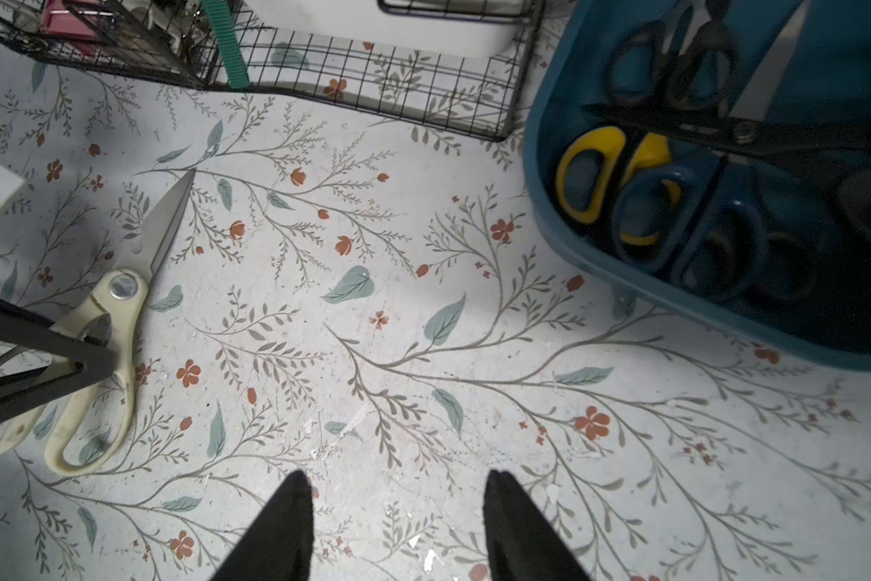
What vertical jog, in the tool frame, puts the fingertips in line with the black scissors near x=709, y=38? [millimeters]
up: 102 millimeters
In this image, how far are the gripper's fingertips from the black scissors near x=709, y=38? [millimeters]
about 245 millimeters
